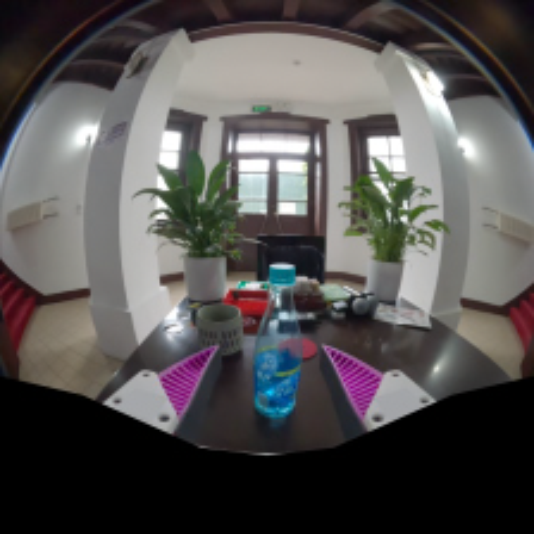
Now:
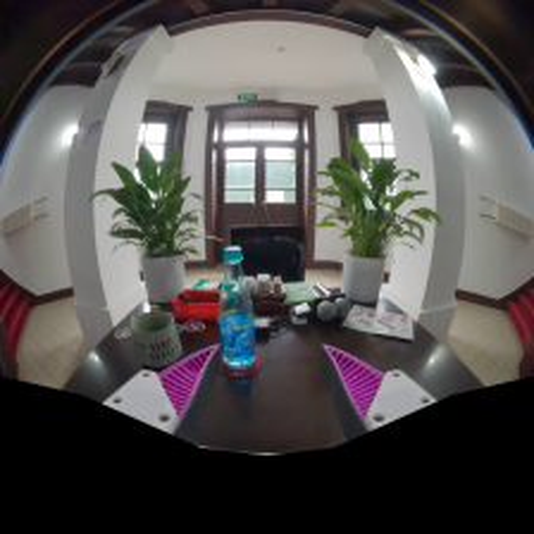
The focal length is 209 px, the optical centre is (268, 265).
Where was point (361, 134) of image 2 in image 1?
[370, 148]
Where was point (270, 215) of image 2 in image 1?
[282, 226]
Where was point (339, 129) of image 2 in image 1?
[350, 143]
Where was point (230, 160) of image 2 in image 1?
[243, 172]
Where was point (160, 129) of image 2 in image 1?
[175, 137]
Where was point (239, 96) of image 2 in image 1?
[253, 108]
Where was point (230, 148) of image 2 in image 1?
[243, 160]
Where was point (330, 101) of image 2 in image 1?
[341, 115]
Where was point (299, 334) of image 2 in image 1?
[338, 326]
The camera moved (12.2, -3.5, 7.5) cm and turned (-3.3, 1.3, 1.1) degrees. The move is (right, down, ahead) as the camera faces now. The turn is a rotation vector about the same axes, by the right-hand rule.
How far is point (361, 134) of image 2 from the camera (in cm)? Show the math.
Match in image 1: (370, 148)
Lens distortion: too large to triangulate
Depth by eye ≈ 291.9 cm
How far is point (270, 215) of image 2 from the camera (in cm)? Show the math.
Match in image 1: (282, 226)
Lens distortion: small
Without the rotation = (282, 226) rotated by (3.3, -1.3, -1.1) degrees = (277, 213)
Parallax in x = 277 - 270 = 7 px, too small to triangulate
Depth by eye ≈ 380.3 cm
